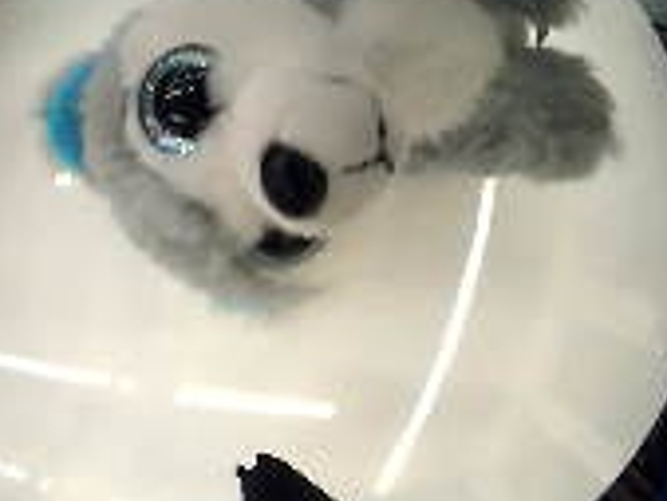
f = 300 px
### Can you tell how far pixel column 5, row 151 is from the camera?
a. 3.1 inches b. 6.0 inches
a.

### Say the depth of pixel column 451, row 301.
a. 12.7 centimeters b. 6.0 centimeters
a.

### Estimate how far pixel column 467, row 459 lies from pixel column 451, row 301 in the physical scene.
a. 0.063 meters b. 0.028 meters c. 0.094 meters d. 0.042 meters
c.

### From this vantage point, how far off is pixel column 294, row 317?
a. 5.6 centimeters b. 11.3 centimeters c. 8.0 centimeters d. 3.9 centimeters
b.

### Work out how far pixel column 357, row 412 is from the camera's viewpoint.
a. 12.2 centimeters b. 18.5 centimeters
a.

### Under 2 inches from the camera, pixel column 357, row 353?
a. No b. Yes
a.

